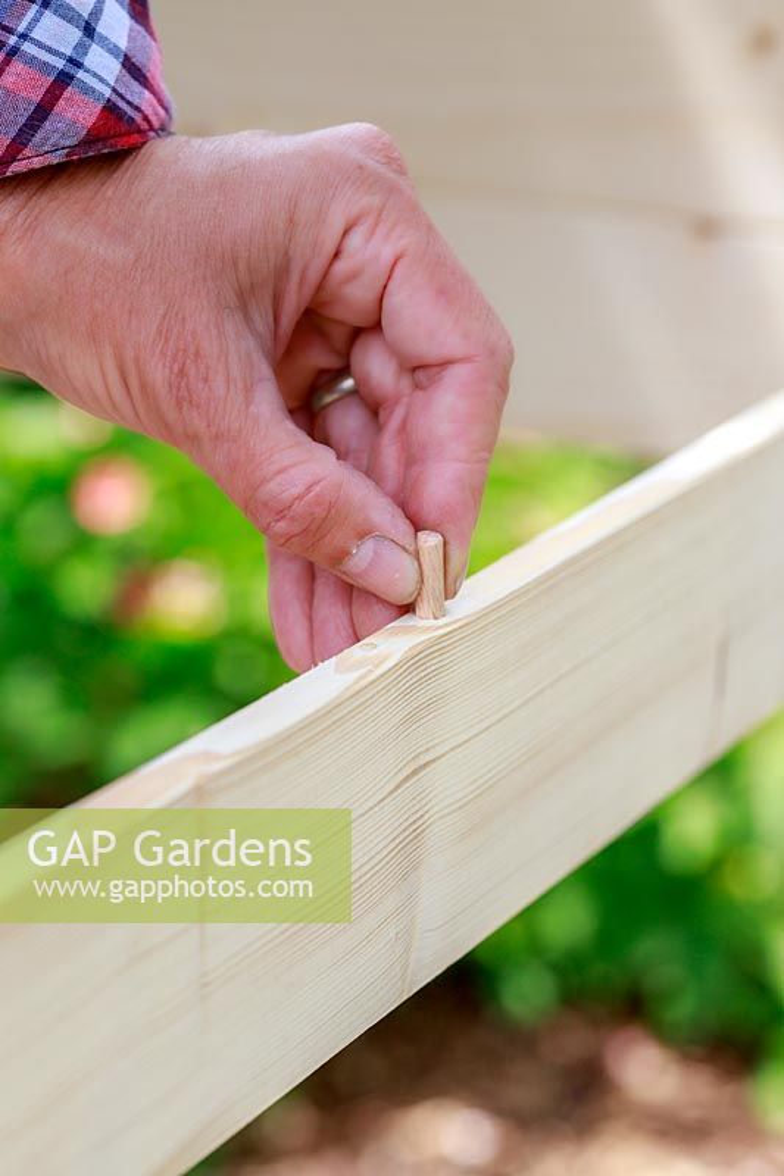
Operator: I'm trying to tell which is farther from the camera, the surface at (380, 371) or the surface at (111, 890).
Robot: the surface at (380, 371)
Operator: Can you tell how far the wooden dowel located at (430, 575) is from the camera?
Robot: approx. 56.1 centimeters
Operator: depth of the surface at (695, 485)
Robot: approx. 63.2 centimeters
